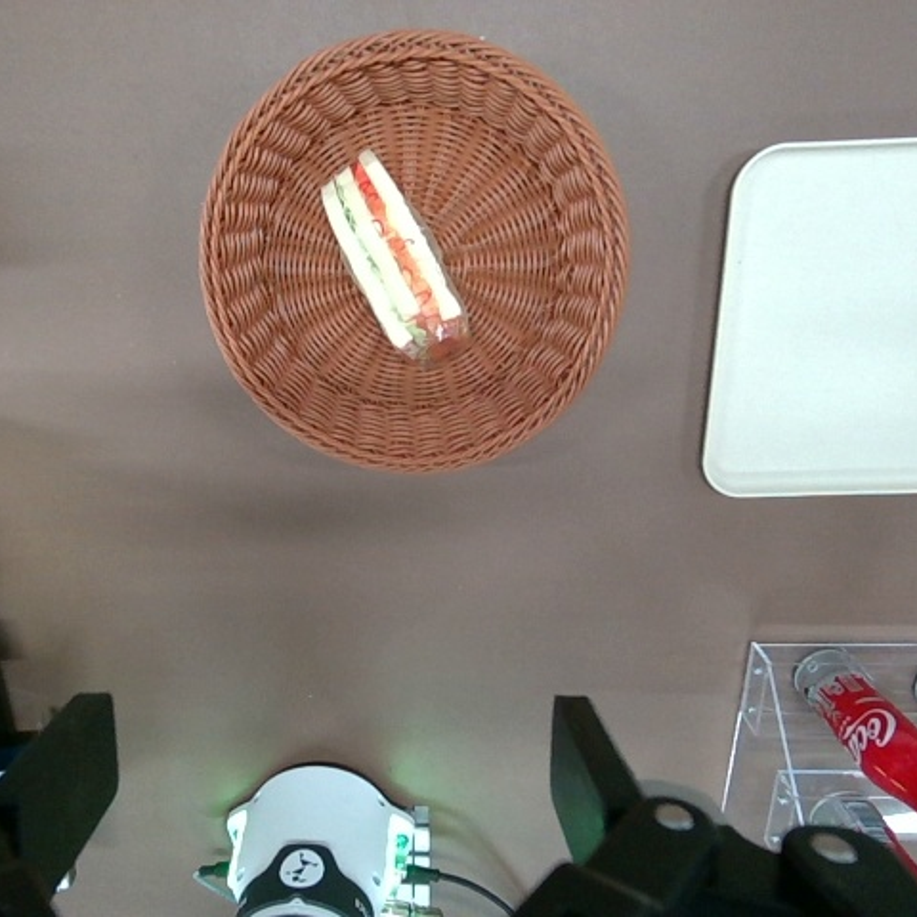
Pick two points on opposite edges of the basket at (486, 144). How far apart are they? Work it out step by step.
Real size ≈ 29.0 cm
Edges: (201, 251), (627, 251)
Size in the image = 627 − 201 = 426 px
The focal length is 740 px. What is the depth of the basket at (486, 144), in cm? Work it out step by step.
Depth = focal length × real size / size in the image = 740 × 29.0 / 426 = 50.4 cm
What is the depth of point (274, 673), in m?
0.69
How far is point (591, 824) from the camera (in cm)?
11.7
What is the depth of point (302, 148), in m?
0.52
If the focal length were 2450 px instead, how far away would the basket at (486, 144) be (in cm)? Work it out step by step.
Depth = focal length × real size / size in the image = 2450 × 29.0 / 426 = 166.8 cm
